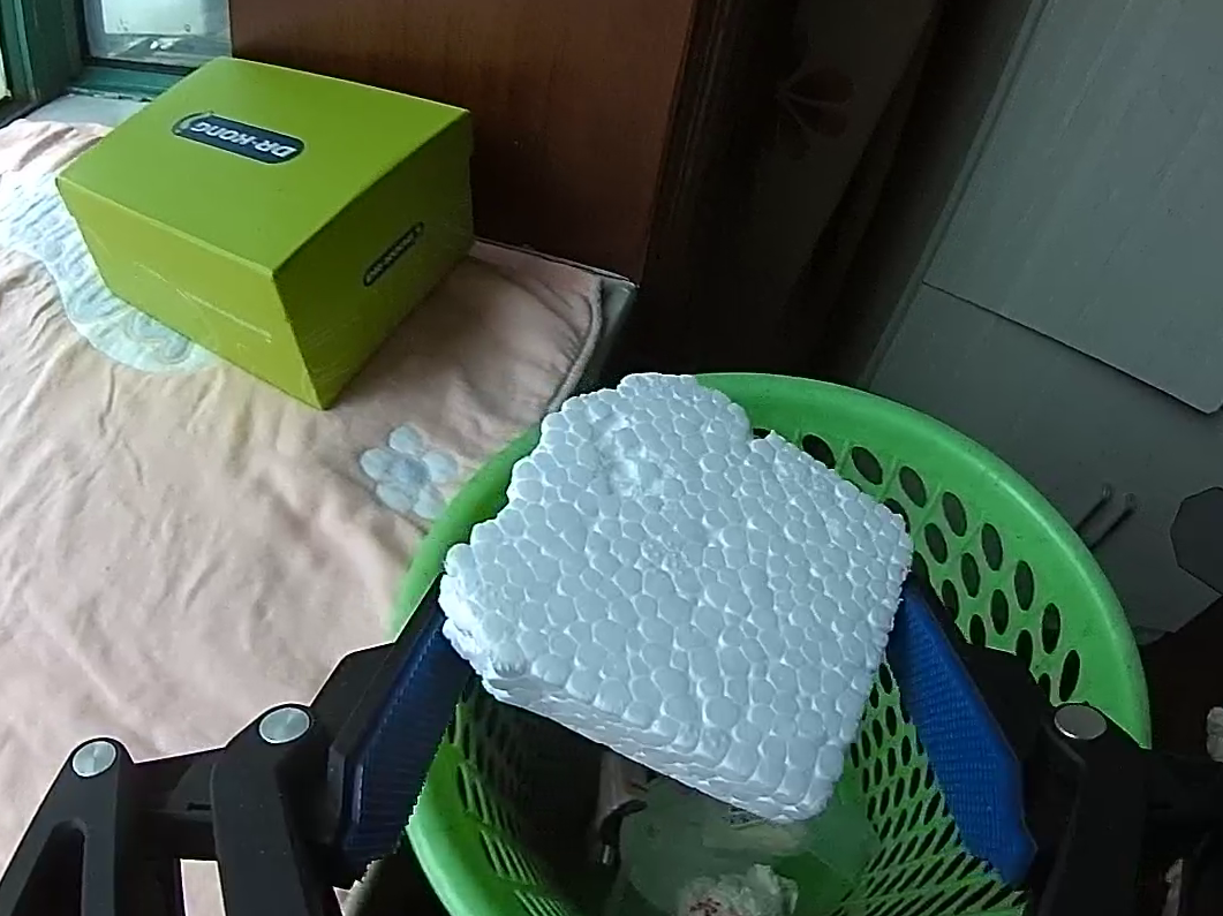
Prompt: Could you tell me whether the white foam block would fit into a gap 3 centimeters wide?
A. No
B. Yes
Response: A. No

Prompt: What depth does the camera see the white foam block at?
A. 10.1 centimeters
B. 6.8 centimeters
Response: A. 10.1 centimeters

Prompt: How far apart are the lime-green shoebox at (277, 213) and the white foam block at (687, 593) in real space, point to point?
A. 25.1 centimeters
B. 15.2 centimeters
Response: A. 25.1 centimeters

